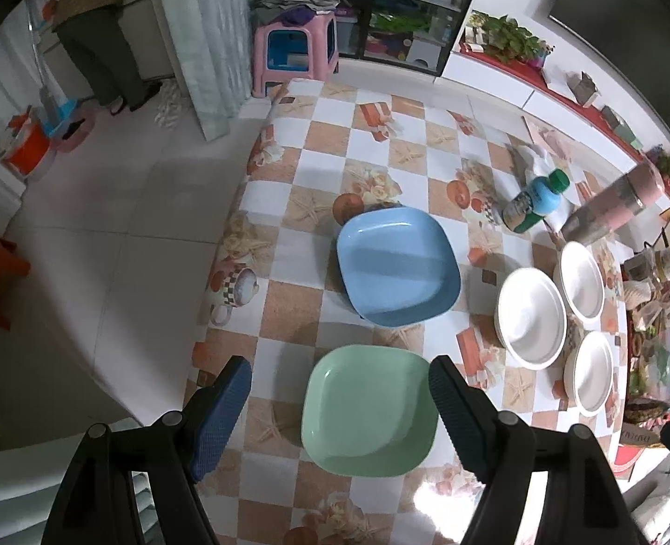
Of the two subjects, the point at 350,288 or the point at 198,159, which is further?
the point at 198,159

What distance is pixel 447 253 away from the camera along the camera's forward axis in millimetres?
334

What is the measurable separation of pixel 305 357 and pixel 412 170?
0.30 m

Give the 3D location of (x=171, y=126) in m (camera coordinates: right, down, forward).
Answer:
(-0.786, -0.709, 1.083)

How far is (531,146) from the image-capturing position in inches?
17.68

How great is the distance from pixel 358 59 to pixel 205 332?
159.4 centimetres

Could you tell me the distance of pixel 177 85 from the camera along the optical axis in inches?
46.81

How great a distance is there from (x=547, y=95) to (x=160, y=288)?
2171mm

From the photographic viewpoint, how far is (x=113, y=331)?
779 mm

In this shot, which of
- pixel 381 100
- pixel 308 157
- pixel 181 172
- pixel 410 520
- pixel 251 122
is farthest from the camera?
pixel 251 122

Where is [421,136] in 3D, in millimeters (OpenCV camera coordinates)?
(143, -228, 422)

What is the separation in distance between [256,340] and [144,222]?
3.089ft

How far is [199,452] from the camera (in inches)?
2.26

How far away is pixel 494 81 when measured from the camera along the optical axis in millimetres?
1161

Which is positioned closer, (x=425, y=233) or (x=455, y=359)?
(x=455, y=359)

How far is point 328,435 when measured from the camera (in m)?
0.27

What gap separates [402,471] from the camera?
0.24 meters

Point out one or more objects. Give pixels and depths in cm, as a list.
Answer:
- green plate (370, 410): 27.9 cm
- blue plate (397, 266): 34.3 cm
